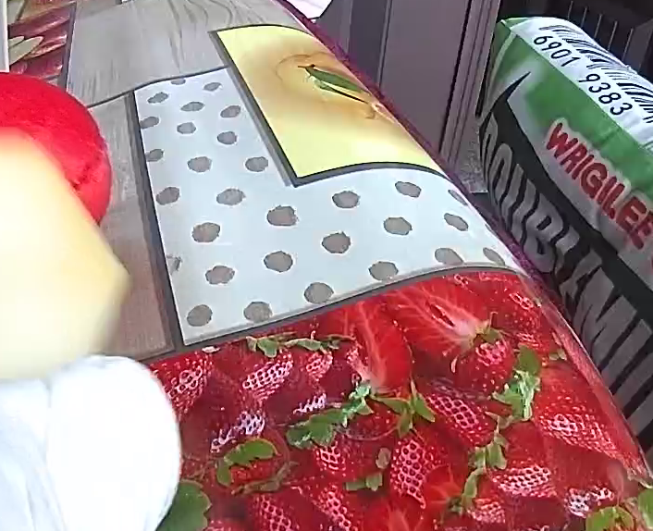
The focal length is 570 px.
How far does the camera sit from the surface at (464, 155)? about 115.6 centimeters
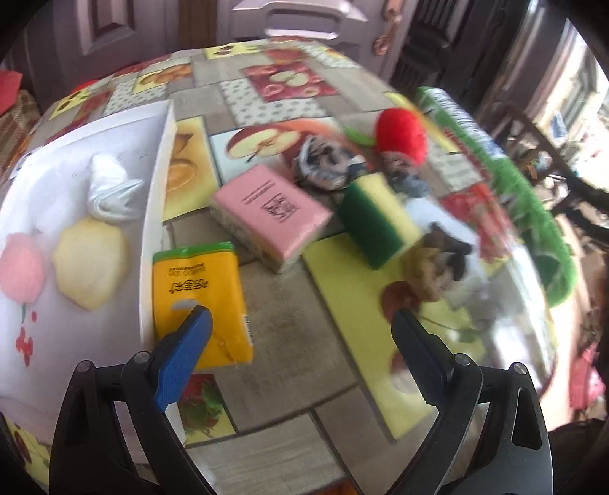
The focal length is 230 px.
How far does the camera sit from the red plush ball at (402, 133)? about 19.0 centimeters
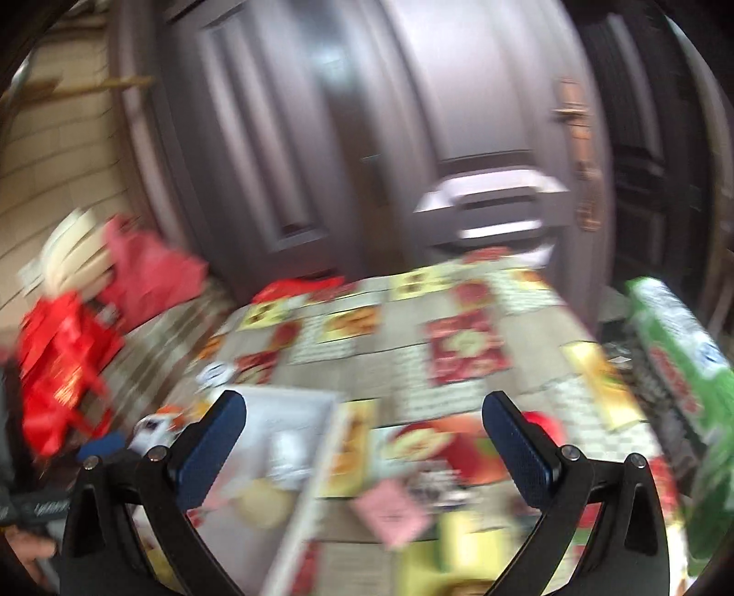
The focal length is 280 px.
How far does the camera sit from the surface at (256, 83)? about 66.9 centimeters
